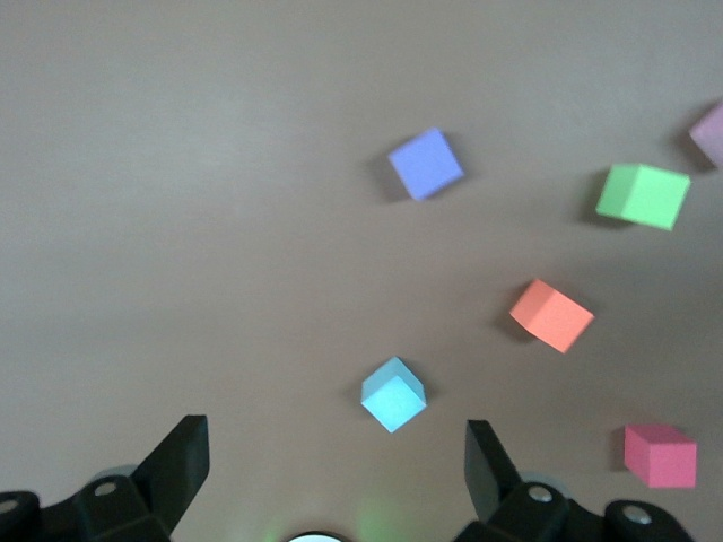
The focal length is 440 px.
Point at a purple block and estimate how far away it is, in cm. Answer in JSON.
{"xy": [425, 164], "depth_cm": 48.8}
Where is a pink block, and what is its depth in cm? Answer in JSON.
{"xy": [661, 456], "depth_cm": 57.2}
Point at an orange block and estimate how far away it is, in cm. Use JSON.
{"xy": [543, 311], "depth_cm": 52.6}
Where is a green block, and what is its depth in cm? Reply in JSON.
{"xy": [644, 194], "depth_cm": 48.6}
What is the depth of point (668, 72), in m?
0.516
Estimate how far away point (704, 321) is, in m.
0.590
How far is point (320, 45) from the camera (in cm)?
51.6
